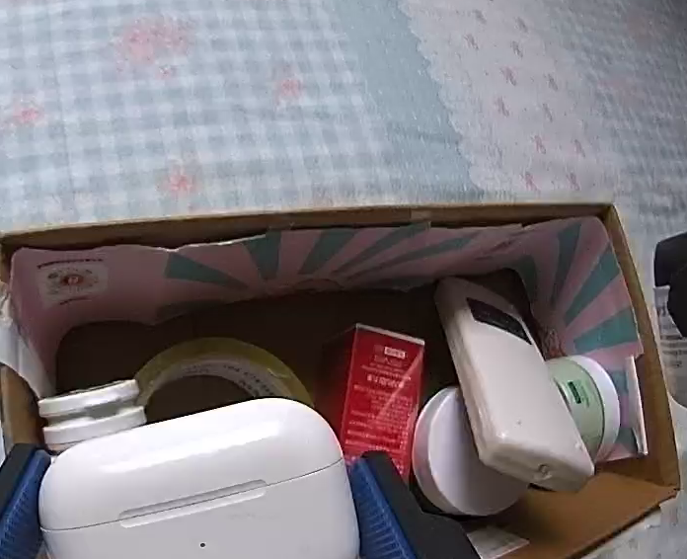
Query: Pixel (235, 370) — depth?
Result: Somewhere near 10.4 inches.
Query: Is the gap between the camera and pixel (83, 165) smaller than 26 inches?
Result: yes
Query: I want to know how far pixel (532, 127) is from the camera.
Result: Depth: 16.9 inches.
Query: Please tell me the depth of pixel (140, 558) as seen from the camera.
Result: I'd estimate 3.5 inches.
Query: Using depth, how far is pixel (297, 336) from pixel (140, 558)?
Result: I'd say 8.4 inches.
